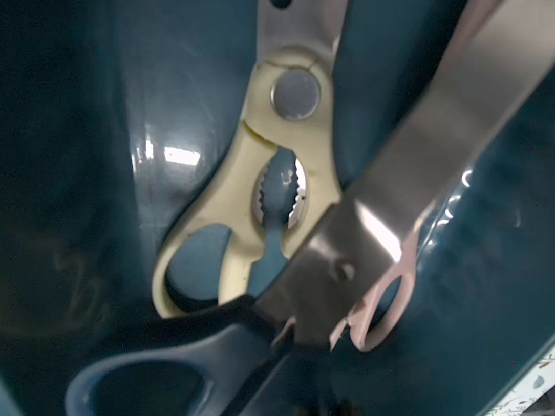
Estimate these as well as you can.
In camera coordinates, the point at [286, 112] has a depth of 112 millimeters.
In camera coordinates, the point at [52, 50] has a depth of 94 millimeters.
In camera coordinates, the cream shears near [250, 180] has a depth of 124 millimeters.
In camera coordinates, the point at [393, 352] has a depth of 184 millimeters.
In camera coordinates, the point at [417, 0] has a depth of 101 millimeters.
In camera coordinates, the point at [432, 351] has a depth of 162 millimeters.
